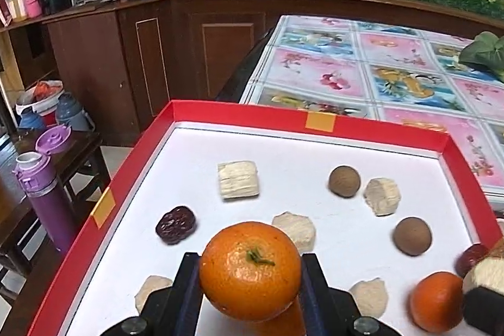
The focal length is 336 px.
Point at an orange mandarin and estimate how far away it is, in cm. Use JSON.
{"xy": [249, 270], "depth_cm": 9.8}
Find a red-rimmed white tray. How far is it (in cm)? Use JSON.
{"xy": [308, 121], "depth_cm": 28.4}
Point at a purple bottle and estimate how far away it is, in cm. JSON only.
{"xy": [44, 188], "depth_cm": 42.4}
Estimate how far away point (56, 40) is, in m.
1.307
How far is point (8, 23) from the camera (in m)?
1.289
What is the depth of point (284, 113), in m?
0.284
